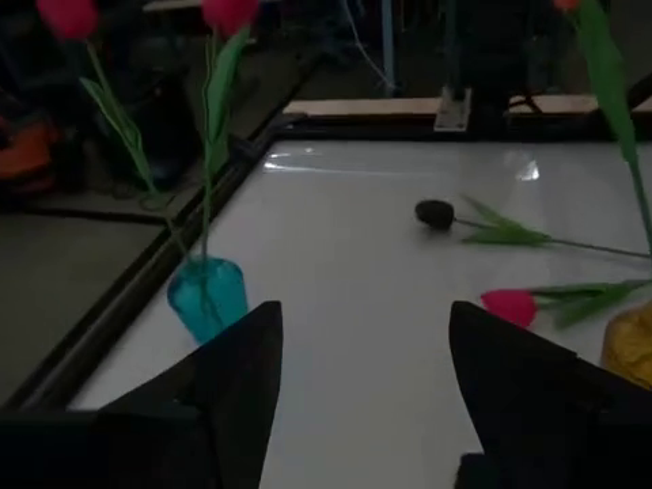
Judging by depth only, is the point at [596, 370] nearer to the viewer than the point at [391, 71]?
yes
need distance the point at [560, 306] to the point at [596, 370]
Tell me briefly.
Best guess: 0.4 meters.
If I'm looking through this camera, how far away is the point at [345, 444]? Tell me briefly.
Somewhere near 0.3 meters.
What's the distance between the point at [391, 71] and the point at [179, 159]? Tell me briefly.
Roughly 1.5 meters in a straight line.
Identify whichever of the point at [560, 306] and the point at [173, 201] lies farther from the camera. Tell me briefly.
The point at [173, 201], I'd say.
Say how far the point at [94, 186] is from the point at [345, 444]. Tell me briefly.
2.8 meters
